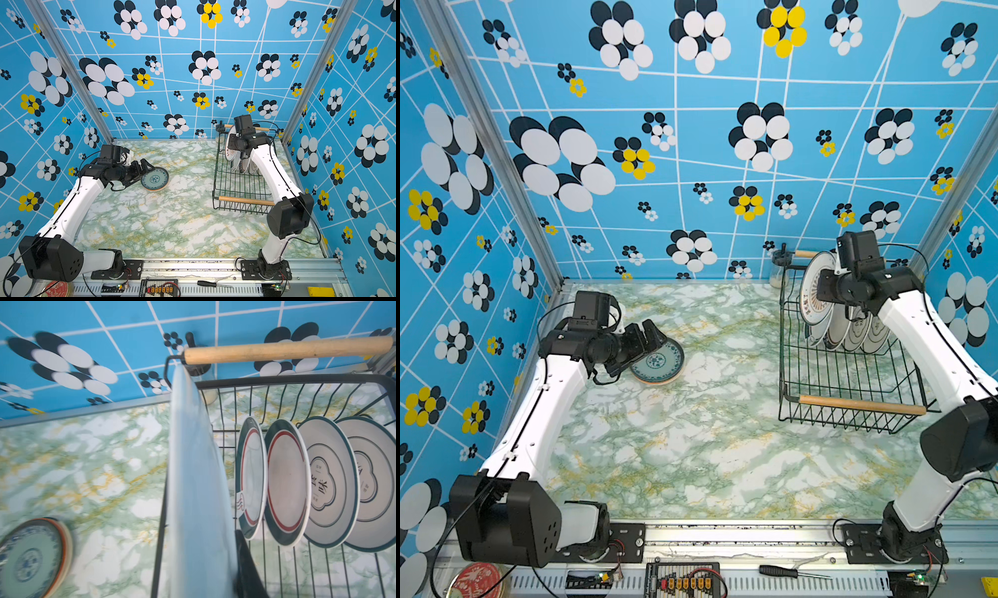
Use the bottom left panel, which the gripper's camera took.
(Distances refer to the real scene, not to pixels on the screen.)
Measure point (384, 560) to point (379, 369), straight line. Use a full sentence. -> The straight-line distance between point (384, 560) and point (379, 369) is 404 mm.
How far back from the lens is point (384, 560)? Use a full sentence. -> From the lens, point (384, 560) is about 257 mm away.
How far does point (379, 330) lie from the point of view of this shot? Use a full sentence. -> The distance from the camera to point (379, 330) is 310 mm.
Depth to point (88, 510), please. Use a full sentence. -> The range from the camera to point (88, 510) is 405 mm.
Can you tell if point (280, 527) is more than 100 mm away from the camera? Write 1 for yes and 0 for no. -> 1
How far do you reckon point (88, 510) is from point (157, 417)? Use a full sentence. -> Measured point to point, point (88, 510) and point (157, 417) are 248 mm apart.
